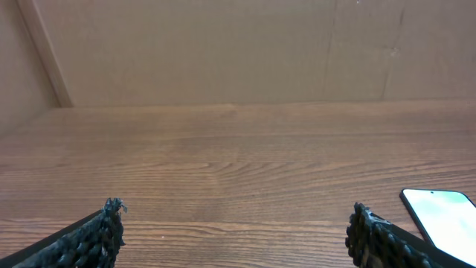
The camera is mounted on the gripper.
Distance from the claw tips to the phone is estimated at 12.8 inches.
